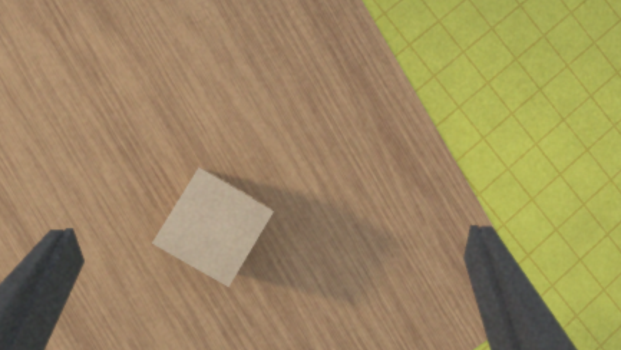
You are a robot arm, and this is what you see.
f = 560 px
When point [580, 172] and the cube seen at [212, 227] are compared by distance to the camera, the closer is the cube seen at [212, 227].
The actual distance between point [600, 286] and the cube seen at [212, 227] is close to 7 inches.
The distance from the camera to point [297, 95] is 9 inches.
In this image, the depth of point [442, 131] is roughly 10 inches.
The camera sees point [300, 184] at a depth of 9 inches.
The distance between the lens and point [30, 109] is 9 inches.
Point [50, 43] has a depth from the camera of 9 inches.
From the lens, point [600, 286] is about 10 inches away.
